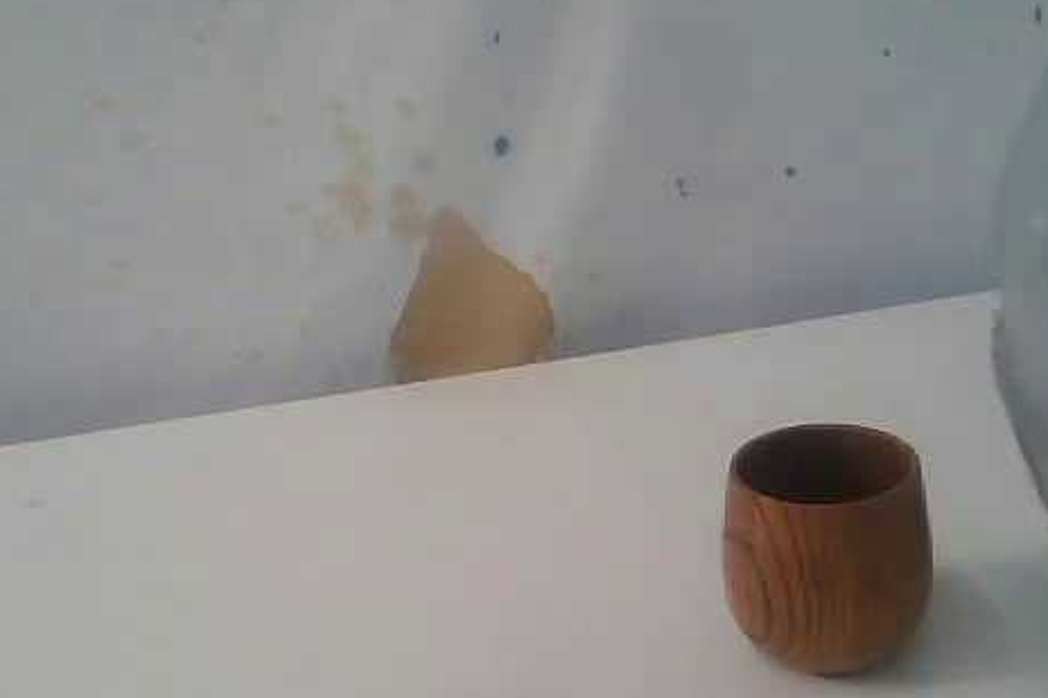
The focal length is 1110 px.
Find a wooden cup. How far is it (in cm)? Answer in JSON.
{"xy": [827, 552], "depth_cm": 37.8}
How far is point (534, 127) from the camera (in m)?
0.699
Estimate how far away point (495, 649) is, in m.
0.460
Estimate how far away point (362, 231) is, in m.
0.722
